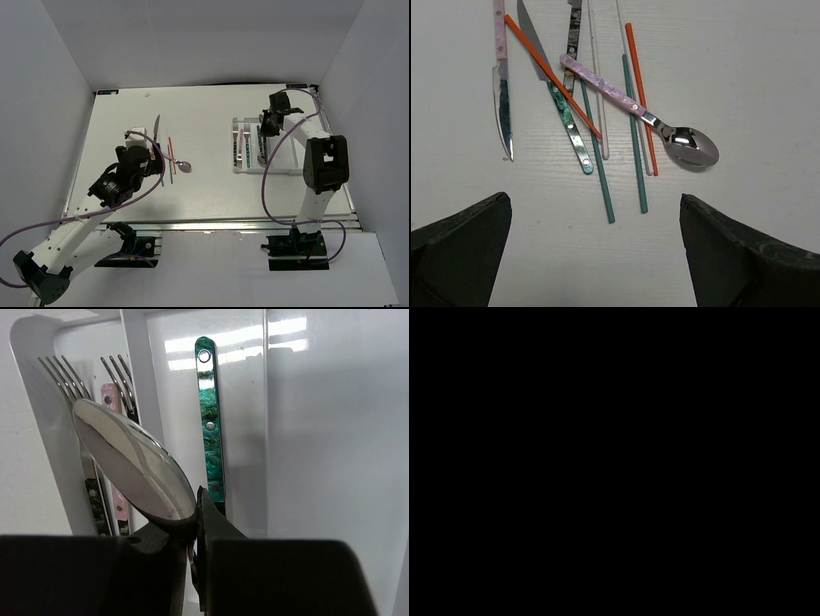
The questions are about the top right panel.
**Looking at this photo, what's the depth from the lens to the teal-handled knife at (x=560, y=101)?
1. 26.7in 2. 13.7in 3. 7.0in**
2

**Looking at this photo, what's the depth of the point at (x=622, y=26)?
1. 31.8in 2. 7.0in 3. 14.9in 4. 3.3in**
3

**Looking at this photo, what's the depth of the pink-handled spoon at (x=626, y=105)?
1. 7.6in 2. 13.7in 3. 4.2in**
2

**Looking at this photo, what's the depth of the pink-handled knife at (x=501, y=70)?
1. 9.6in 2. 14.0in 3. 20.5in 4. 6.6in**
2

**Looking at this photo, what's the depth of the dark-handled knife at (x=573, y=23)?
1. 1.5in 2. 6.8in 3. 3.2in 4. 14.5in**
4

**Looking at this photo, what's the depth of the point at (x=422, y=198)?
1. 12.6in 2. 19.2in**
1

